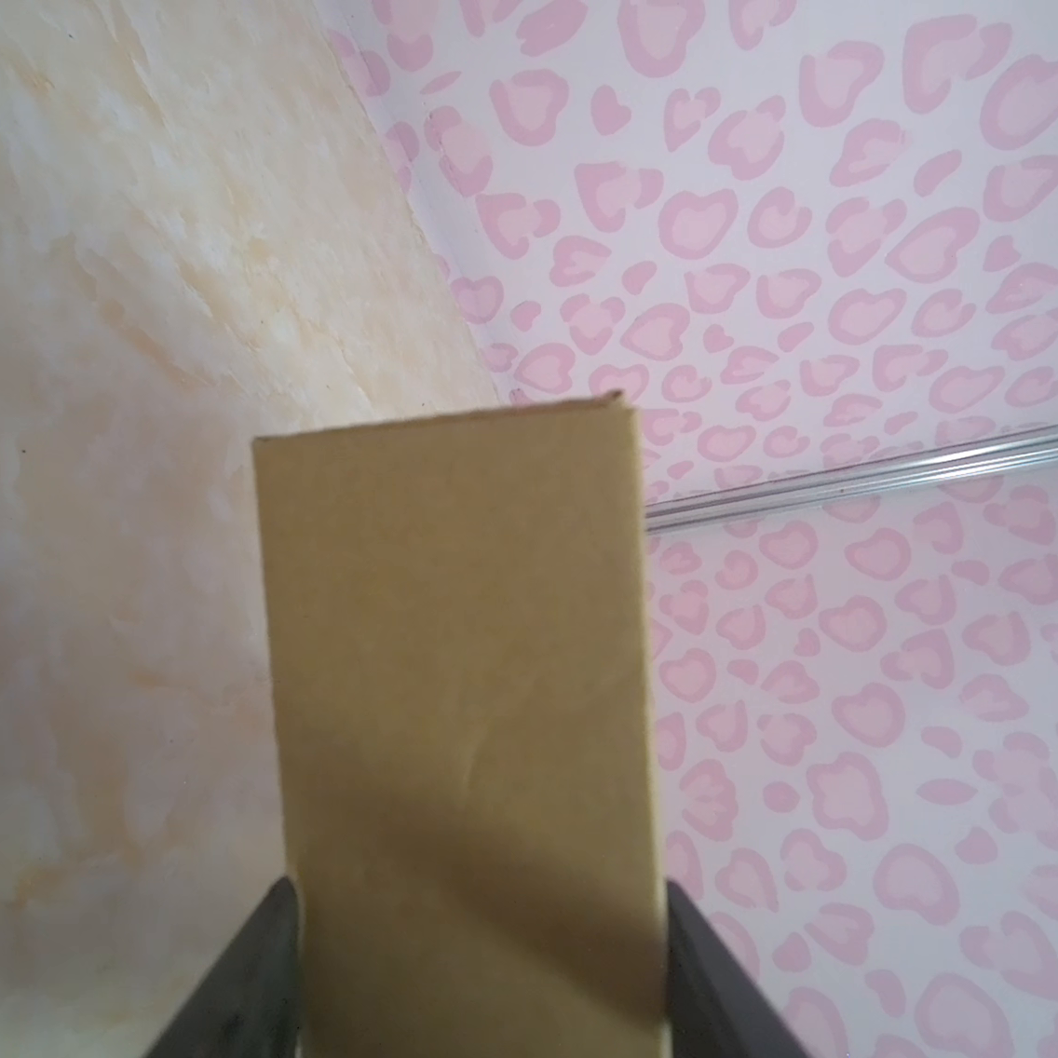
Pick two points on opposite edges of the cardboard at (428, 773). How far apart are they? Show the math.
Real size ≈ 4.9 cm
Endpoints: (281, 785), (652, 756)
Apparent size = √((652 − 281)² + (785 − 756)²) = 372 px
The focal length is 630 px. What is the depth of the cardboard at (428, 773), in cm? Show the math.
Distance from the camera = focal length × real size ÷ apparent size = 630 × 4.9 ÷ 372 = 8.3 cm
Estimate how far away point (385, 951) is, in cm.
8.4
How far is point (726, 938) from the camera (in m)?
0.691
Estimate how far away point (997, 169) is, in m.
0.564
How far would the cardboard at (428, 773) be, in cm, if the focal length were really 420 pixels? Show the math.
Distance from the camera = focal length × real size ÷ apparent size = 420 × 4.9 ÷ 372 = 5.5 cm
